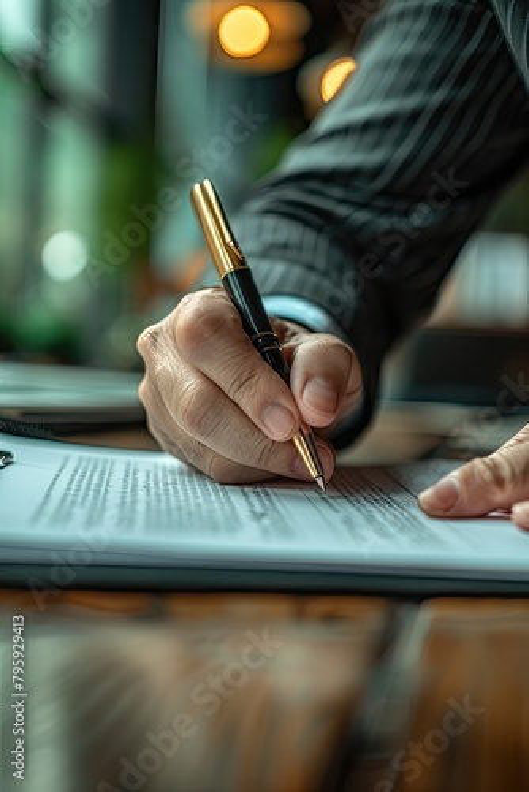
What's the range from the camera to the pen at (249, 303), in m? Somewhere near 0.628 m.
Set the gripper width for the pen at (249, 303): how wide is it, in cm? Roughly 1.1 cm.
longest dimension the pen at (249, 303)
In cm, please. around 13.4 cm
